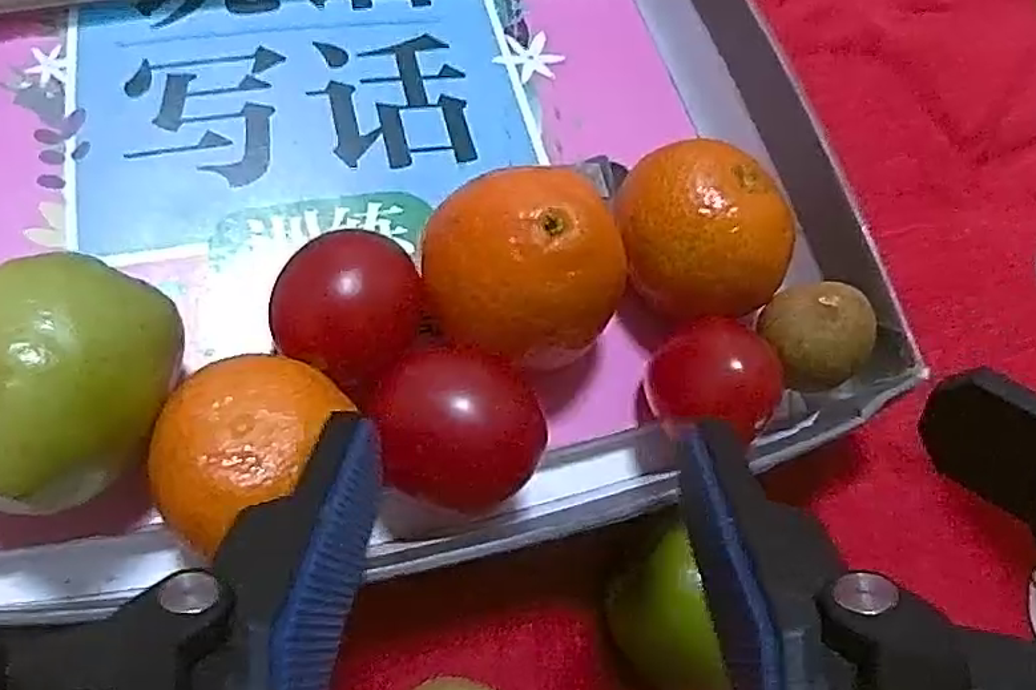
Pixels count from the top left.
Operator: If the photo were cut along a vertical line running between the green fruit at pixel (55, 360) and the red tomato at pixel (460, 427), which piece would hold the red tomato at pixel (460, 427), the left or right one?
(A) left (B) right
Robot: (B)
Operator: In the camera's view, should the gripper head left or right to get from the red tomato at pixel (460, 427) to the green fruit at pixel (55, 360)?
(A) right (B) left
Robot: (B)
Operator: Would swinging the camera right bring the grey tray at pixel (734, 85) closer to the middle of the image?
(A) yes (B) no
Robot: (A)
Operator: With columns numbered from the right edge, is the column shift that would bring the grey tray at pixel (734, 85) to the centre negative or positive?
(A) positive (B) negative
Robot: (A)
